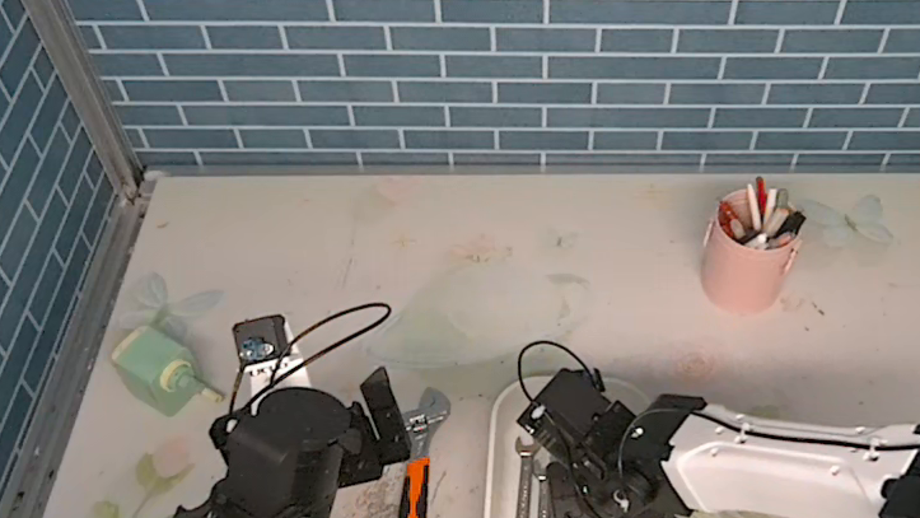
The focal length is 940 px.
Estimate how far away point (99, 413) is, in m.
1.015
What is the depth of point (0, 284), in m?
0.984
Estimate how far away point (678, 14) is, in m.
1.079
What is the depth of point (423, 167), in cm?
127.6
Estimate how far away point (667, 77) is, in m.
1.154
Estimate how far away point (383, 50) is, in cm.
112.2
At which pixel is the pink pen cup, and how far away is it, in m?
(742, 273), 1.036 m
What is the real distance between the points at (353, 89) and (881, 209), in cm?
69.0
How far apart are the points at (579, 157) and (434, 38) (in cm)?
26.3
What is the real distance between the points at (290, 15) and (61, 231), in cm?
37.7
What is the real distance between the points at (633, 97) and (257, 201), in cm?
50.2
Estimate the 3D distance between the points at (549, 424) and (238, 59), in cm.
64.8
